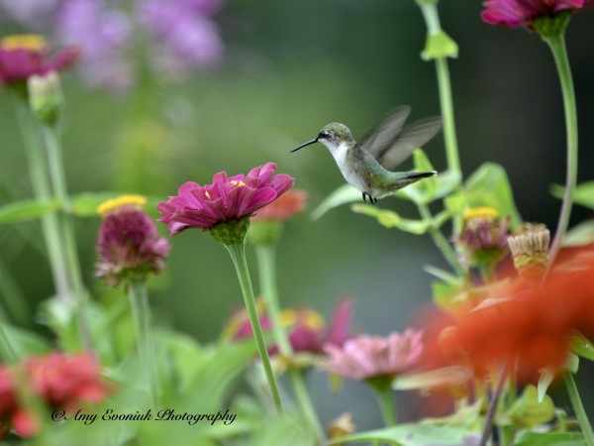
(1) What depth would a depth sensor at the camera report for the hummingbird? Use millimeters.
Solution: 868 mm
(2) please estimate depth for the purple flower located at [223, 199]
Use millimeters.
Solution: 695 mm
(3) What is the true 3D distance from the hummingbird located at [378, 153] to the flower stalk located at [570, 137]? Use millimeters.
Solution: 145 mm
